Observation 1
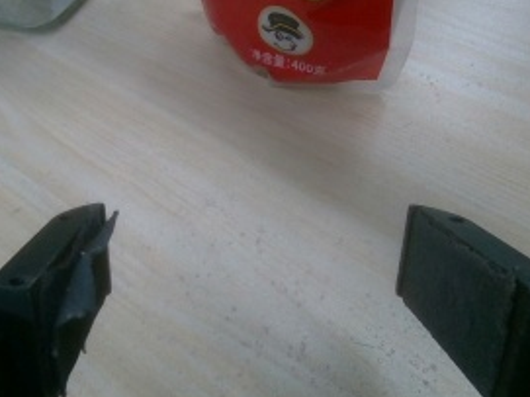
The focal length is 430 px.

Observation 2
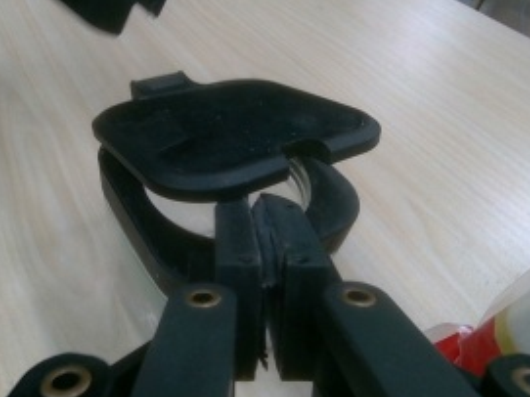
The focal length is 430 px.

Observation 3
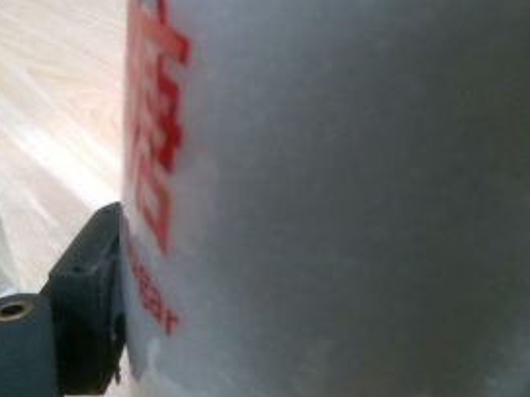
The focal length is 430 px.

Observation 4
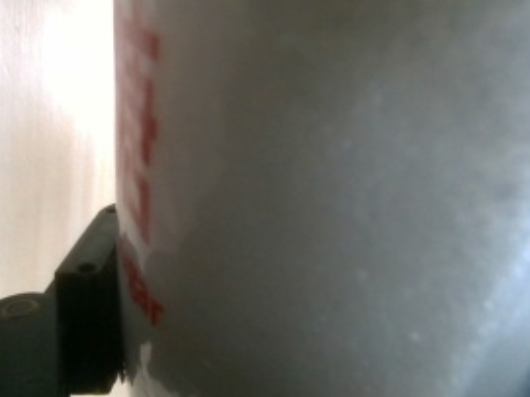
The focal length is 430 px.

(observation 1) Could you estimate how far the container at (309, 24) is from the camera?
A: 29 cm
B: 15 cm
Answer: B: 15 cm
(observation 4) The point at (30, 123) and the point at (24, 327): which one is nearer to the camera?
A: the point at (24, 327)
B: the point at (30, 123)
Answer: A: the point at (24, 327)
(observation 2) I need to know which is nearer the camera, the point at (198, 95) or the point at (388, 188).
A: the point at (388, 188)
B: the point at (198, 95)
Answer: B: the point at (198, 95)
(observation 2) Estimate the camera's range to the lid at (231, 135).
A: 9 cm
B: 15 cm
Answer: B: 15 cm
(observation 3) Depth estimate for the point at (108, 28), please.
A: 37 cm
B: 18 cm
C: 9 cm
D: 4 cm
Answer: A: 37 cm
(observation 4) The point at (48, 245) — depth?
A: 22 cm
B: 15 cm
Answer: A: 22 cm
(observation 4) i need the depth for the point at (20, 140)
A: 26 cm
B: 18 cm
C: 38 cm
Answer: B: 18 cm
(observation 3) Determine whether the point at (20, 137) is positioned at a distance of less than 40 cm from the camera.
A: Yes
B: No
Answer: A: Yes
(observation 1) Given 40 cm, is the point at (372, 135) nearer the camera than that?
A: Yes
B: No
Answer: A: Yes
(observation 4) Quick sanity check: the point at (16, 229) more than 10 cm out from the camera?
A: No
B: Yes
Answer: B: Yes
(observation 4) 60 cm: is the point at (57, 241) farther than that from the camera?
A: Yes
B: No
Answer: B: No
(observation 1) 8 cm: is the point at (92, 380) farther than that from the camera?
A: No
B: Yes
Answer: B: Yes
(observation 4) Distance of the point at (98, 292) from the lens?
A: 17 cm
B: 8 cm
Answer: B: 8 cm
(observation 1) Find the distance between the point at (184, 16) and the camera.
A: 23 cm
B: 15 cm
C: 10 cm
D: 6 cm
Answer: A: 23 cm
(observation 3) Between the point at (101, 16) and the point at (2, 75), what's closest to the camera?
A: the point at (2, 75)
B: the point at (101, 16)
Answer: A: the point at (2, 75)
